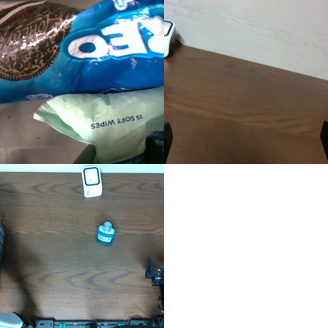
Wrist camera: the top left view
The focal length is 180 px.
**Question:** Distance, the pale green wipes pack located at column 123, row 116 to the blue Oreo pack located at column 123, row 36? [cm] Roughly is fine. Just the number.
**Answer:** 3

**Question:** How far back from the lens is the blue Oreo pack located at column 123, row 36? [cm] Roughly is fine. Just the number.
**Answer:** 7

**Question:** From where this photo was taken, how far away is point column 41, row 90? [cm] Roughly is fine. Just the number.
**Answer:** 9

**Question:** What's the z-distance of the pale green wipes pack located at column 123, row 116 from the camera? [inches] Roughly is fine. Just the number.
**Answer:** 3

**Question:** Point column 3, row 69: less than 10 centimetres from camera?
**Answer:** Yep.

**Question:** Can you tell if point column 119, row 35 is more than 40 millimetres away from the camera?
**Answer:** Yep.

